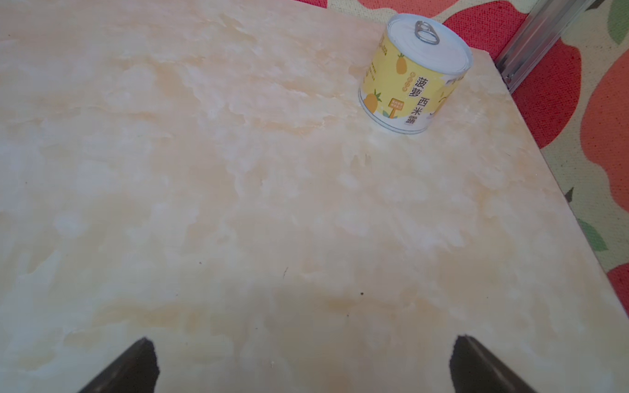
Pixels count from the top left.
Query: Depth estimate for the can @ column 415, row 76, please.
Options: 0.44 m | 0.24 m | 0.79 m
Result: 0.24 m
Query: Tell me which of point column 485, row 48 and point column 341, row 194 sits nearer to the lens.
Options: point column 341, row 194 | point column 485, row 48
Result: point column 341, row 194
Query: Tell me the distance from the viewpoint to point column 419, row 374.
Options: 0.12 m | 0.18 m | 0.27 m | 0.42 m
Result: 0.18 m
